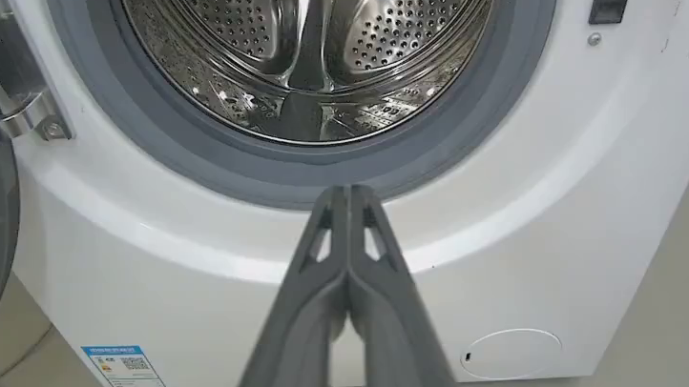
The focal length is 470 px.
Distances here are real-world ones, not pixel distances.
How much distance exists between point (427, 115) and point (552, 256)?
0.176 m

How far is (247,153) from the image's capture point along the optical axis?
0.444 metres

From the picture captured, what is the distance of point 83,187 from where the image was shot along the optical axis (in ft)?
1.330

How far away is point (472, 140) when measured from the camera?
36.8 centimetres

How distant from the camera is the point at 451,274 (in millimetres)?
445

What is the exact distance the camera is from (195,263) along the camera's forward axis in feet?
1.466

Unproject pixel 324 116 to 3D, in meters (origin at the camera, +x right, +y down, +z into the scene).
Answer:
(-0.021, -0.077, 0.469)

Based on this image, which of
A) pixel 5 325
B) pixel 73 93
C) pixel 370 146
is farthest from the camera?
pixel 5 325

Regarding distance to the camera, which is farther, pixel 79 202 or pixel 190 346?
pixel 190 346

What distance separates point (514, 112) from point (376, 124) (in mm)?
139

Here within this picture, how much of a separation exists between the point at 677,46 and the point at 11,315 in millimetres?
946

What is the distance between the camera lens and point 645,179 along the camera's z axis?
370 millimetres

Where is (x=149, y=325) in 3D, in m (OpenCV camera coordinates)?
(-0.208, 0.141, 0.506)

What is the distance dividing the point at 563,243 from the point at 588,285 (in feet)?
0.241

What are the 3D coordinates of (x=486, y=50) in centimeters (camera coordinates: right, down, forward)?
(10.6, -10.8, 34.6)

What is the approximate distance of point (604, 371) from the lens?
0.606m

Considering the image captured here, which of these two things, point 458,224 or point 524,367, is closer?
point 458,224

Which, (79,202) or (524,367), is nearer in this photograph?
(79,202)

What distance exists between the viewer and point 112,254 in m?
0.437

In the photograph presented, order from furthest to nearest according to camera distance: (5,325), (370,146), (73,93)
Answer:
(5,325) → (370,146) → (73,93)

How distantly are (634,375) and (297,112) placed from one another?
0.544 metres

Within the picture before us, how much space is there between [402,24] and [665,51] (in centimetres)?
20.5

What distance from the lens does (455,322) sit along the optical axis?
1.634 ft
